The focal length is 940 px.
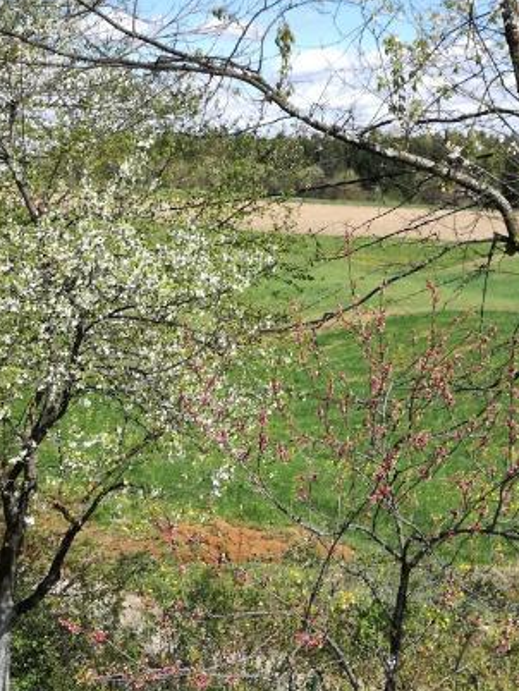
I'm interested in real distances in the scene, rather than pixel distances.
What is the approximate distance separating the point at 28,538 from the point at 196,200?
13.0 feet

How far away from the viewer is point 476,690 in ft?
20.8

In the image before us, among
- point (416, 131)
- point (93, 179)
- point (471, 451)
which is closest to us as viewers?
point (416, 131)

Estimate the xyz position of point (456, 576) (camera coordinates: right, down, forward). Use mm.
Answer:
(1248, 1441, 6123)

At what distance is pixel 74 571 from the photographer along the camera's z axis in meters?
9.29

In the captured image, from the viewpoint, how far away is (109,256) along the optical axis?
6346mm

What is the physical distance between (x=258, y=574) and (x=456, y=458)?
804cm

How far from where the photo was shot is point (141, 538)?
10061 millimetres

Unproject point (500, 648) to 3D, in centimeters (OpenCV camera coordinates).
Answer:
(139, 172, 559)

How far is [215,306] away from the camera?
7216 millimetres

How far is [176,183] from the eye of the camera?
9066mm

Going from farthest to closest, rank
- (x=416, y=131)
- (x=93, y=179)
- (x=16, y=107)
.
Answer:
(x=93, y=179), (x=16, y=107), (x=416, y=131)

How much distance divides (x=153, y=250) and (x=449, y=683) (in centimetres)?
349

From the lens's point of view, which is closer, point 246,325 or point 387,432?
point 387,432

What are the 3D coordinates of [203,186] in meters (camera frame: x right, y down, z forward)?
(-0.55, -1.58, 9.22)

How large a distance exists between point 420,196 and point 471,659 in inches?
125

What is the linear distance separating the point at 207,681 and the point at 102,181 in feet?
15.4

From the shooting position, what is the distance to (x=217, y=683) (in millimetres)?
7594

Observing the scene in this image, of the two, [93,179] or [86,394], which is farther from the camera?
[93,179]

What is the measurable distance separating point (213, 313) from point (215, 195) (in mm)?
1276

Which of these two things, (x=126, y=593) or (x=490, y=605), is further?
(x=126, y=593)

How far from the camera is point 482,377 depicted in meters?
6.88

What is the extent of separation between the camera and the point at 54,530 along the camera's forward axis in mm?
10365
